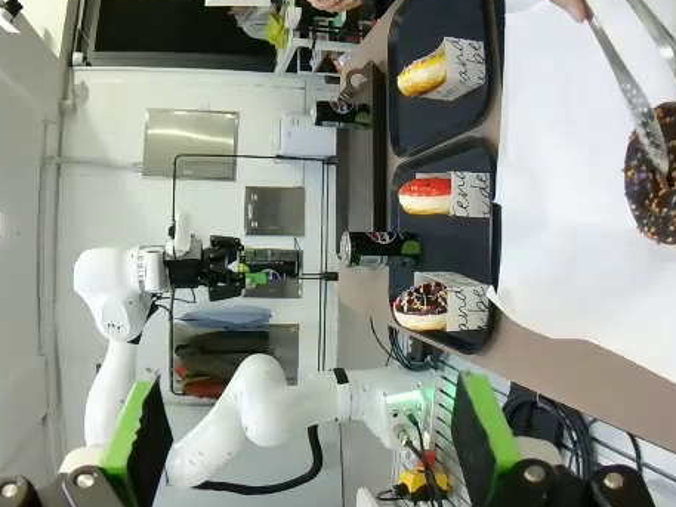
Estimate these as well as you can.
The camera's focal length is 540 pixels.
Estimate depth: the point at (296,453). 4.08 m.
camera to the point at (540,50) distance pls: 0.47 m.
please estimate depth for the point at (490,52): 0.59 m.
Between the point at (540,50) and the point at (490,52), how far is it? 0.13 m.
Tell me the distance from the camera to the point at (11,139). 3.22 m.
